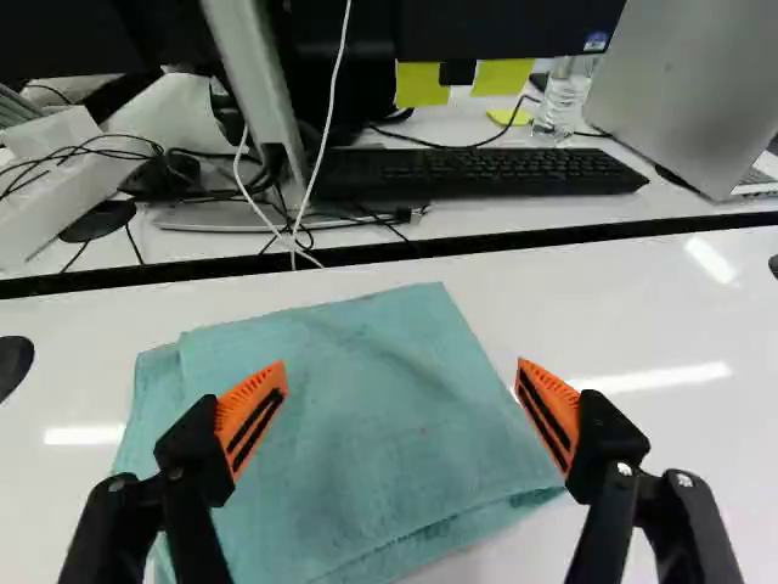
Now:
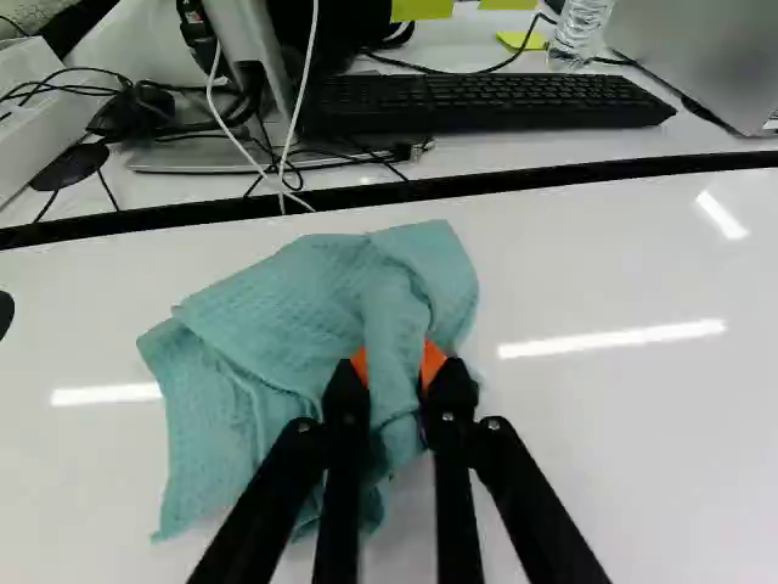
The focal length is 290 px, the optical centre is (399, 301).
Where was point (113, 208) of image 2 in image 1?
[137, 261]
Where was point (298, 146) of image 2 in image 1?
[310, 210]
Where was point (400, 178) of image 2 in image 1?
[401, 238]
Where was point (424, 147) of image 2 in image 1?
[423, 211]
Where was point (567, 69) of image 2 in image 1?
[549, 143]
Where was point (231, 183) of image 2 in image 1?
[248, 241]
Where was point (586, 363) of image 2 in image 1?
hidden
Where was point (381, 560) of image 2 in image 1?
out of view
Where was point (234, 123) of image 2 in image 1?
[255, 191]
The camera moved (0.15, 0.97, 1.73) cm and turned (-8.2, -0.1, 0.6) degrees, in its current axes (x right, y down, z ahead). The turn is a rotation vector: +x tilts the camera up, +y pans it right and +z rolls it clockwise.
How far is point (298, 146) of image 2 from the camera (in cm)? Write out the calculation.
In image 1: (310, 210)
Lens distortion: small
Corrected for the turn = (310, 210) rotated by (8.2, 0.1, -0.6) degrees = (304, 163)
Disparity in y = 163 - 146 = 17 px
Pixels from centre = 163 - 301 = -138 px
Depth = (focal length · move down - pixels from centre · move ahead) / disparity = (290 · 0.97 - (-138) · 1.73) / 17 = (281.3 - (-238.74)) / 17 = 520.04 / 17 = 30.6 cm
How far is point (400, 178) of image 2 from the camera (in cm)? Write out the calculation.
In image 1: (401, 238)
Lens distortion: small
Corrected for the turn = (401, 238) rotated by (8.2, 0.1, -0.6) degrees = (401, 193)
Disparity in y = 193 - 178 = 15 px
Pixels from centre = 193 - 301 = -108 px
Depth = (focal length · move down - pixels from centre · move ahead) / disparity = (290 · 0.97 - (-108) · 1.73) / 15 = (281.3 - (-186.84)) / 15 = 468.14 / 15 = 31.2 cm
